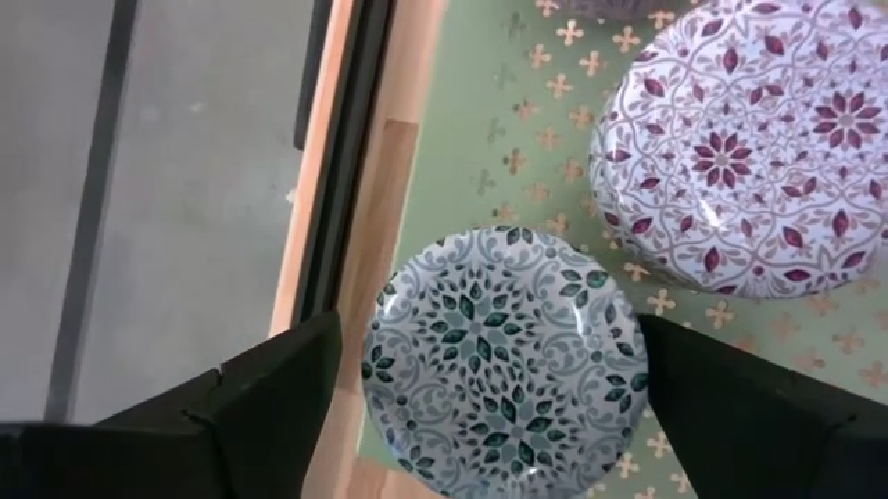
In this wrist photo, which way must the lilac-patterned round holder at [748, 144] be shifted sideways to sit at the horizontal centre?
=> left
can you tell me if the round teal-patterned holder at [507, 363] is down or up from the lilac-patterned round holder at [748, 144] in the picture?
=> down
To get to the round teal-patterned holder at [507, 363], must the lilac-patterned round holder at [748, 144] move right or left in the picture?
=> left
